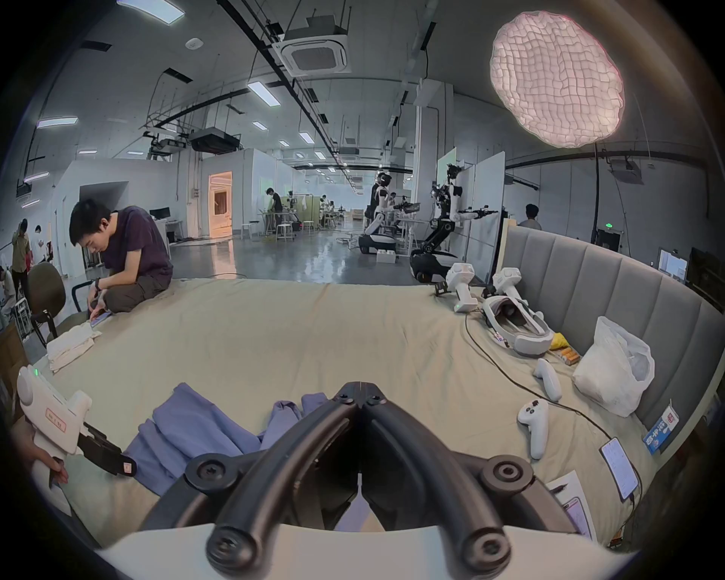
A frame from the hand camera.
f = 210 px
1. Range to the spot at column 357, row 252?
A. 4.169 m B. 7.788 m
A. 4.169 m
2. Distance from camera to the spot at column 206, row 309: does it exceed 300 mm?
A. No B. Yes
B. Yes
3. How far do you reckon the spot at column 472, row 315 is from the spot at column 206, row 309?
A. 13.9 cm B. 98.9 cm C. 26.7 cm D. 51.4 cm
B. 98.9 cm
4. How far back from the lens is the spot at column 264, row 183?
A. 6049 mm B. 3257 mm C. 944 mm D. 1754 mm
A. 6049 mm
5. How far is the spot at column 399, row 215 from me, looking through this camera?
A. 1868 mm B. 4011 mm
B. 4011 mm
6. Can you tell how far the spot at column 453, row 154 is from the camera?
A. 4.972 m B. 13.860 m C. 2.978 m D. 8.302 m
C. 2.978 m
